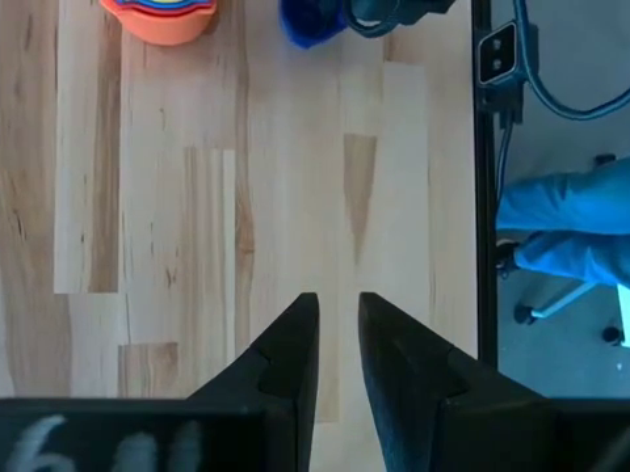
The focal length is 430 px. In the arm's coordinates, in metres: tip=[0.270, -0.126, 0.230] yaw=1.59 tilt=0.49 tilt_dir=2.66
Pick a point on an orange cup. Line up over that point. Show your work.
Orange cup: at (164, 30)
Spot straight below the gripper: (242, 286)
Gap right in the picture ≈ -0.062 m
Gap up in the picture ≈ 0.184 m
Picture right, in the arm's axes = (cos(yaw), sin(yaw)) = (cos(1.59), sin(1.59)) = (-0.019, 1.000)
Picture up, in the arm's axes = (-sin(yaw), cos(yaw)) = (-1.000, -0.019)
Move = gap right · picture right + gap up · picture up = -0.062 · (-0.019, 1.000) + 0.184 · (-1.000, -0.019) = (-0.183, -0.065) m
Target = tip + move = (0.270, -0.126) + (-0.183, -0.065) = (0.087, -0.191) m
Distance to move = √((-0.183)² + (-0.065)²) = 0.194 m
Lined up before the move (within 0.02 m)? 0.194 ≥ 0.02, so no
